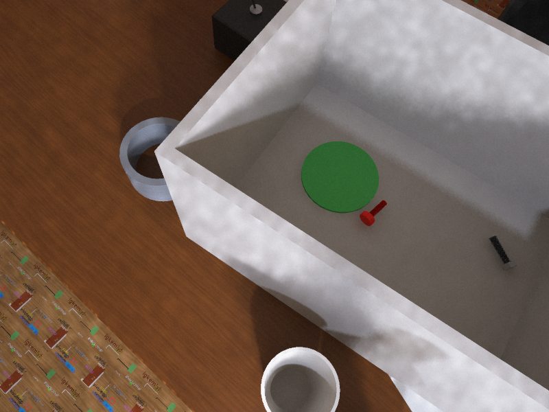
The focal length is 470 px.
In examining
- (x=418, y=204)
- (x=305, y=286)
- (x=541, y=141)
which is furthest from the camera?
(x=418, y=204)

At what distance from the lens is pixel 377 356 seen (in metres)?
0.49

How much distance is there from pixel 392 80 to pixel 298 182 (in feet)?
0.57

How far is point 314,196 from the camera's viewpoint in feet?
1.98

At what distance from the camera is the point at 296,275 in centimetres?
42.4

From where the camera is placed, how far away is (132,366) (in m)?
1.40

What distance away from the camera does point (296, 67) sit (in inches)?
21.35

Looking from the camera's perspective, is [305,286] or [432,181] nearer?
[305,286]

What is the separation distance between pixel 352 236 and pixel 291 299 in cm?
12.5

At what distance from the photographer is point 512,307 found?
56.7cm

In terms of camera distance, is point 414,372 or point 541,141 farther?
point 541,141

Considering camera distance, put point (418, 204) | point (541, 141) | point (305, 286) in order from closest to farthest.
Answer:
point (305, 286), point (541, 141), point (418, 204)

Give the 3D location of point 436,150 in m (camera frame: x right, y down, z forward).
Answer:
(0.220, -0.076, 0.636)

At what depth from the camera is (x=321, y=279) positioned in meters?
0.39

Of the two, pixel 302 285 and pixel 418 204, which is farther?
pixel 418 204

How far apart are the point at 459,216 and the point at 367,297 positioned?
0.31 m

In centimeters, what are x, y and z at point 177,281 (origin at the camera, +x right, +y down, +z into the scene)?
(-11.6, 9.0, 55.9)

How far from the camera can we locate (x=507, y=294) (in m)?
0.57

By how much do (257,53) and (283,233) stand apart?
169 mm

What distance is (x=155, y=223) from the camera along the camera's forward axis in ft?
1.92

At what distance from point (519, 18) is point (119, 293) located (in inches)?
63.51

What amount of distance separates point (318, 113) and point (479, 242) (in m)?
0.27

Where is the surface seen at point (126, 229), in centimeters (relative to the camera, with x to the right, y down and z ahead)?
(-18.3, 2.9, 57.9)
